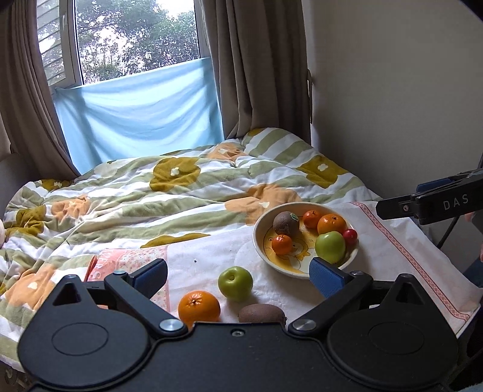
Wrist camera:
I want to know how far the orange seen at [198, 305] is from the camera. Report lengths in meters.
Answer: 0.283 meters
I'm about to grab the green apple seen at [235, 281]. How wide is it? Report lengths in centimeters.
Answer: 5.3 centimeters
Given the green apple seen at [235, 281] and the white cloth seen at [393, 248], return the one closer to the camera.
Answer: the green apple
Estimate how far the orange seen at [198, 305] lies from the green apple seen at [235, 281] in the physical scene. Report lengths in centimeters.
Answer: 6.5 centimeters
